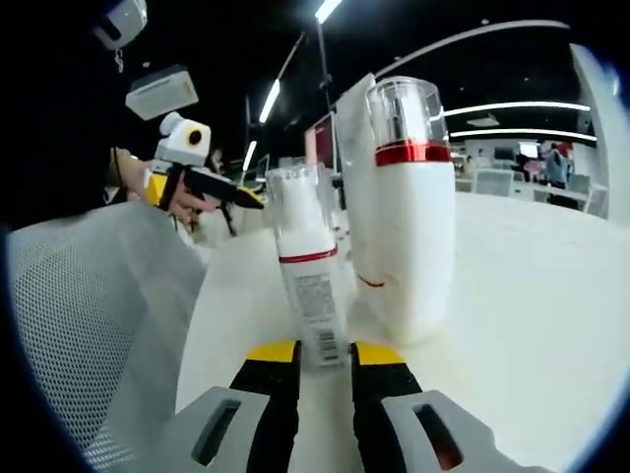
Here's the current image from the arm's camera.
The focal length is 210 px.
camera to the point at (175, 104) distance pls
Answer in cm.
187.3 centimeters or so.

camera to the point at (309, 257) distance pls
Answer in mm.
About 94 millimeters from the camera.

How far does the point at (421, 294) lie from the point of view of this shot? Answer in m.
0.107 meters, roughly.

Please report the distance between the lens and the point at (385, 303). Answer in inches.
It's about 5.3 inches away.

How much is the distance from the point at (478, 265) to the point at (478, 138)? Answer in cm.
Approximately 614.4 centimeters.

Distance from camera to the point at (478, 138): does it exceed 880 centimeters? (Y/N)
N

